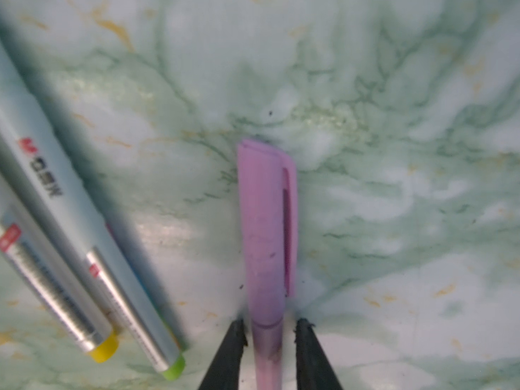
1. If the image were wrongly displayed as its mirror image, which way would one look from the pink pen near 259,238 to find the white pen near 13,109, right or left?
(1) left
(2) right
2
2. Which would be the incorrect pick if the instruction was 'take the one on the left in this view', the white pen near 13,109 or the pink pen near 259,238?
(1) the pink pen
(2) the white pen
1
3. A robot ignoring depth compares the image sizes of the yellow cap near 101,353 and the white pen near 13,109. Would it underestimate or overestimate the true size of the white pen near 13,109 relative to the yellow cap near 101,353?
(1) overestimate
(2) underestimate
1
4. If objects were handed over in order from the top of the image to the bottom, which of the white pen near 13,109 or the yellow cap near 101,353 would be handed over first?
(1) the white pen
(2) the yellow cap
1
